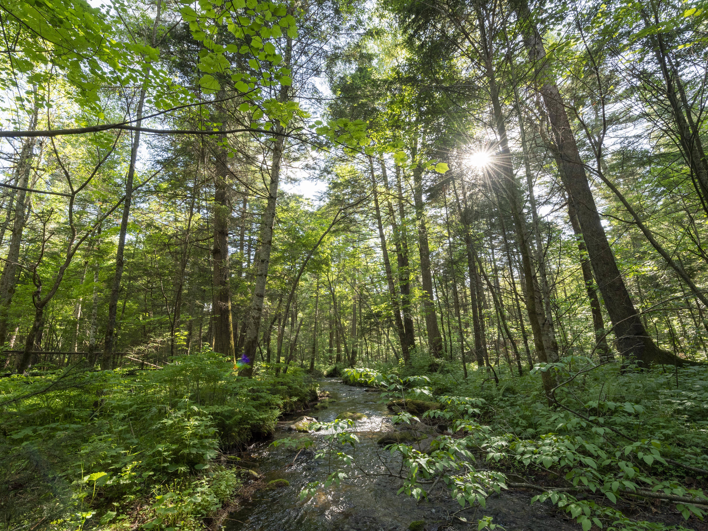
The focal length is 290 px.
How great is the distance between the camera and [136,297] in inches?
709

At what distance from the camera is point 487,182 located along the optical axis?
560 cm

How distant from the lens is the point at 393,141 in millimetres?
3254

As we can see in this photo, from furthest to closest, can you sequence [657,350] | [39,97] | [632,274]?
1. [632,274]
2. [657,350]
3. [39,97]

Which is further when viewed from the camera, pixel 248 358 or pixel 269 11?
pixel 248 358

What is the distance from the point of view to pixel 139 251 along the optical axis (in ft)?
42.8

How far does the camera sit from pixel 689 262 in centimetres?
848

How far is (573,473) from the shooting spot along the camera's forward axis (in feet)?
8.82

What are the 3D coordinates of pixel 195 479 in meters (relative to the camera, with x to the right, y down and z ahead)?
(-2.23, 3.02, 4.12)

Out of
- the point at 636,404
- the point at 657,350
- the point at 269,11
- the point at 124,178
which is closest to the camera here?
the point at 269,11

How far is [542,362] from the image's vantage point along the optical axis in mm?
3893

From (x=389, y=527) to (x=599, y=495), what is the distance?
104 inches

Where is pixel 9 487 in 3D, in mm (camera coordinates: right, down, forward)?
(-2351, 1515, 2018)

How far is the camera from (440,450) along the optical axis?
282 cm

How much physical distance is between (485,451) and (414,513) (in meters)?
1.29

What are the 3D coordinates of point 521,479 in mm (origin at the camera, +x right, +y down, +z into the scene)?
(2474, 3164, 4221)

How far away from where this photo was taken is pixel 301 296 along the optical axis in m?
20.5

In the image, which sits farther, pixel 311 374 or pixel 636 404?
pixel 311 374

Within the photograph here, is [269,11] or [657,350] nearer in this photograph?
[269,11]

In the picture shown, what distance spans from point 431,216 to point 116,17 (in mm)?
10397

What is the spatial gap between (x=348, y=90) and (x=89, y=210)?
15.0 m

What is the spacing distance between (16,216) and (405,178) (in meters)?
10.5

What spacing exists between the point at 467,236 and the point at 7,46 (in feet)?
27.1
